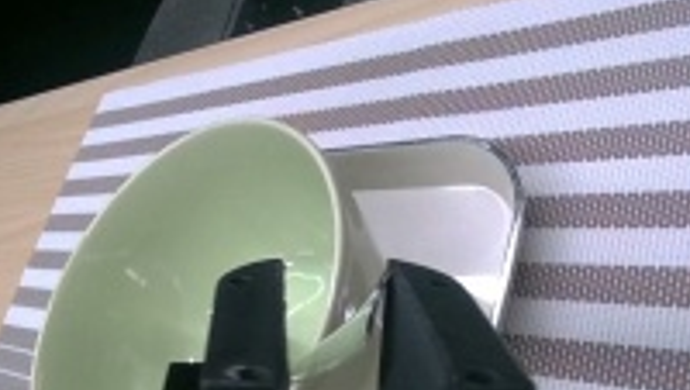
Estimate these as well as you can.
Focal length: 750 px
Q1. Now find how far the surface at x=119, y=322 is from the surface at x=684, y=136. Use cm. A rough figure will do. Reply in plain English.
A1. 18 cm

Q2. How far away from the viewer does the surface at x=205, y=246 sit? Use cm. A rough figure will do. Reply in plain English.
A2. 26 cm from the camera.

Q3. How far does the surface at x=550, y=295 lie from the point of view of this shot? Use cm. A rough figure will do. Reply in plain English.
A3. 22 cm, roughly.

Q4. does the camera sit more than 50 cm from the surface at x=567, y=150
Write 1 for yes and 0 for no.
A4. 0

